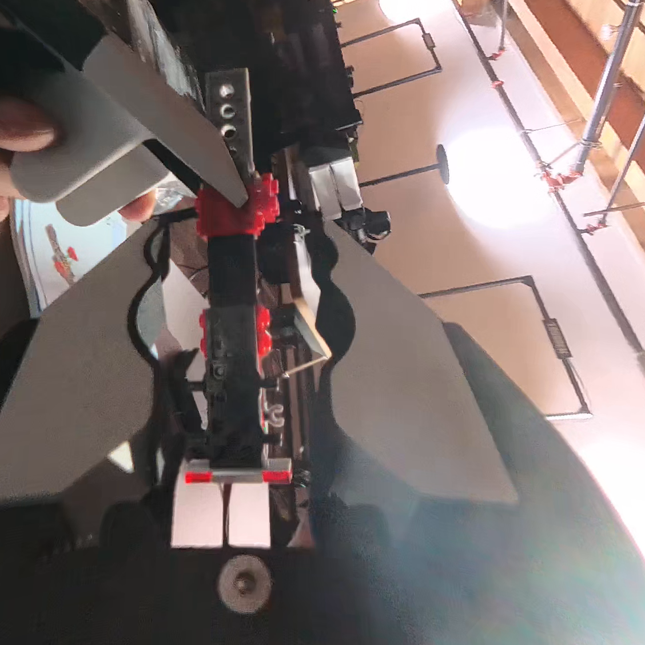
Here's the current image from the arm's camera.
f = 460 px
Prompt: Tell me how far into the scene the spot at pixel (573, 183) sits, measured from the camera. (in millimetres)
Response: Approx. 4629 mm.

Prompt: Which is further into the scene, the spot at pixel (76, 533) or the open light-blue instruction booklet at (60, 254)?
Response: The open light-blue instruction booklet at (60, 254).

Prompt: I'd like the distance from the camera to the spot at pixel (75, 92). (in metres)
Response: Approx. 0.126 m.

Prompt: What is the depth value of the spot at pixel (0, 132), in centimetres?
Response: Approx. 11.6 cm.

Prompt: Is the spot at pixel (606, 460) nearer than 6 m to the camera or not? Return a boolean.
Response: True

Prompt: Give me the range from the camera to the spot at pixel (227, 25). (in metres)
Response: Approx. 1.094 m.

